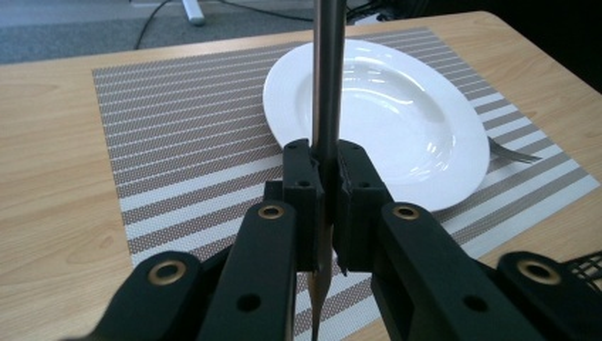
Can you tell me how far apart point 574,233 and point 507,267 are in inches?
12.28

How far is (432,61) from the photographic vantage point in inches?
16.09

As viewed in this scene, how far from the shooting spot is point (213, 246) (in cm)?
21.7

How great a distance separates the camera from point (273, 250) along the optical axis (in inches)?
2.43

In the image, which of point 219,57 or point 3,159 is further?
point 219,57

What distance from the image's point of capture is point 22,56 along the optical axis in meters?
1.13

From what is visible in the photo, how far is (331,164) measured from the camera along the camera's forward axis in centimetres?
9.8

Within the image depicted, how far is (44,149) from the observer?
23.8cm

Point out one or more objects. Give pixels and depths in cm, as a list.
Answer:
- steel table knife (327, 70): 8.7 cm
- white plate (384, 121): 31.2 cm
- striped placemat (176, 128): 27.1 cm
- fork (511, 152): 32.2 cm

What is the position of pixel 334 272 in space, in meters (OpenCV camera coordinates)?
(0.024, 0.073, 0.223)

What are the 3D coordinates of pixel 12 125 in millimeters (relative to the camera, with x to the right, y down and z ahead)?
(-231, -36, 245)

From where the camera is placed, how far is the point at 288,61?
297 mm

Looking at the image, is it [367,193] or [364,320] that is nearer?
[367,193]

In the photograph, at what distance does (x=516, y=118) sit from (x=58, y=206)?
0.47 metres

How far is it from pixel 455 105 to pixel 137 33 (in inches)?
56.00

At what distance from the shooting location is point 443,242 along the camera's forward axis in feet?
0.21

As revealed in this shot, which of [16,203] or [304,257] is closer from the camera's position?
[304,257]

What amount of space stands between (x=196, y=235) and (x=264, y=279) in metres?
0.18
